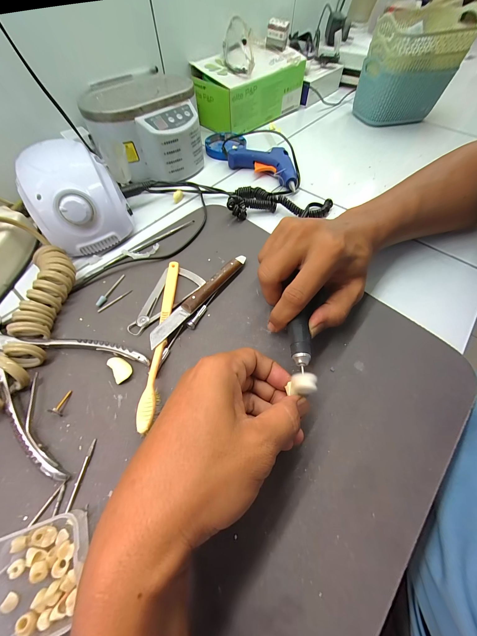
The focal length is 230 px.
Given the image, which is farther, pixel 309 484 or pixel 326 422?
pixel 326 422

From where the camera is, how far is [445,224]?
0.929 feet

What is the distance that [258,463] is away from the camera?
0.396 ft

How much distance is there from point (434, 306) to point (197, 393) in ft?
0.948

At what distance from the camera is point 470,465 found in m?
0.220

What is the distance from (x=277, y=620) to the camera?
13.9 centimetres

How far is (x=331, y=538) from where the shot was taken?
160 millimetres

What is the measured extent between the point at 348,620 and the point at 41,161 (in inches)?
19.41

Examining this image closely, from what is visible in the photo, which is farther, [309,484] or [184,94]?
[184,94]

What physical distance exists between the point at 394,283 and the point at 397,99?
46.5 cm

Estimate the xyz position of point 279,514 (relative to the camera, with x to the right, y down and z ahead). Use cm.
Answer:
(3.0, 14.3, 16.5)

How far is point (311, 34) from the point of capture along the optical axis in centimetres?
62.0

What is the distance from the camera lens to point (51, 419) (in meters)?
0.195

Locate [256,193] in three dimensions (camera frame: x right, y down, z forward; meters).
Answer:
(0.028, -0.188, 0.343)

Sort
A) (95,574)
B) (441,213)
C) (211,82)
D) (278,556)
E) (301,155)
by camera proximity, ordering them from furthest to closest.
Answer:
(301,155) → (211,82) → (441,213) → (278,556) → (95,574)

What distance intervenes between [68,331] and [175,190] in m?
0.264

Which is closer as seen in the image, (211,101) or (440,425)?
(440,425)

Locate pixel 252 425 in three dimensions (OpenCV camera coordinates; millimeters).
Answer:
(8, 64, 135)

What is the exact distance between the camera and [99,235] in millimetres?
278

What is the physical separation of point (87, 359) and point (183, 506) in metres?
0.176

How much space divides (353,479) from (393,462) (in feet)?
0.123

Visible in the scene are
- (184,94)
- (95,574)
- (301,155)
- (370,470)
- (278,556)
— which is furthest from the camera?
(301,155)

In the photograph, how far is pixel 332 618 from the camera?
14.0 centimetres
